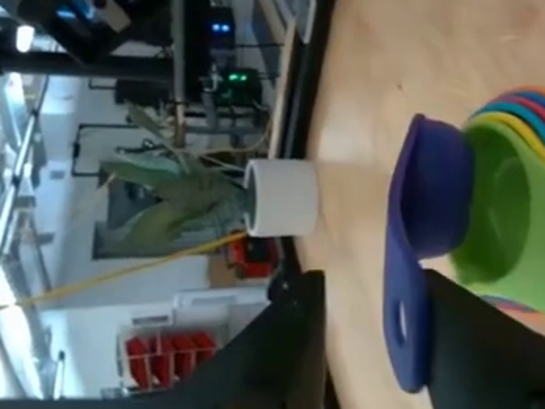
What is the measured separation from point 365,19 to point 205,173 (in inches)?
10.07

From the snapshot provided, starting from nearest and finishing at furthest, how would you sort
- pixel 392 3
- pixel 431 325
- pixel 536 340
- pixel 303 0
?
pixel 536 340 → pixel 431 325 → pixel 392 3 → pixel 303 0

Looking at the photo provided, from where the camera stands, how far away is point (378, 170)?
1.442ft

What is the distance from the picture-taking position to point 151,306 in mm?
5179

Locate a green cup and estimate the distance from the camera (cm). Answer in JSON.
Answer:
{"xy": [508, 223], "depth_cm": 17.8}

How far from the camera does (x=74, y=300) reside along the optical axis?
5.087 metres

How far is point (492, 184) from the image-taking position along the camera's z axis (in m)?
0.186

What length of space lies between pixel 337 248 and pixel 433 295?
0.465m

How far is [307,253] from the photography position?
0.673 meters

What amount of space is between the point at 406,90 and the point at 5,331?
4977 mm

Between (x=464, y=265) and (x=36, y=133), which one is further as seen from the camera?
(x=36, y=133)

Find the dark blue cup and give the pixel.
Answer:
(428, 193)

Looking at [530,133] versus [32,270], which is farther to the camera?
[32,270]

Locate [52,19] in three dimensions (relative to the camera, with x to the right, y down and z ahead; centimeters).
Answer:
(-9.5, -8.0, 23.2)

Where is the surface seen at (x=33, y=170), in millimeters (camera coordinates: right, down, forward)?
(-2122, -307, 4783)

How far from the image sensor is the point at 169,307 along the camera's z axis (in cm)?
520.5

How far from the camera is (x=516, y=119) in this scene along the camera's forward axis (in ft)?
0.549

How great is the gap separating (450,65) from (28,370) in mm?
5314

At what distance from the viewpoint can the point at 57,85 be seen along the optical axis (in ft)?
15.910
